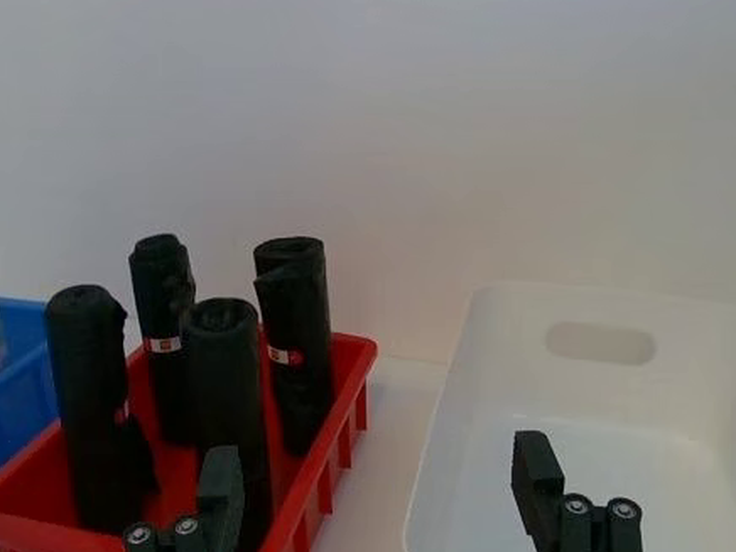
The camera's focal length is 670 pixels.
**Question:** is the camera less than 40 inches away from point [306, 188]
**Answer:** Yes.

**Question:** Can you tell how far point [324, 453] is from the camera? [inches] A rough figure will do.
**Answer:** Approx. 16 inches.

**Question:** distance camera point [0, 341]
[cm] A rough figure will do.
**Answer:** Approx. 54 centimetres.

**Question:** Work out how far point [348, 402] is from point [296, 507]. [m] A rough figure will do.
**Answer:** Approx. 0.10 metres.

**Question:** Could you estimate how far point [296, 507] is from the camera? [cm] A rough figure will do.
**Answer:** Approx. 36 centimetres.

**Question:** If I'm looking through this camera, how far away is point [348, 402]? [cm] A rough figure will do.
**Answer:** Approx. 45 centimetres.

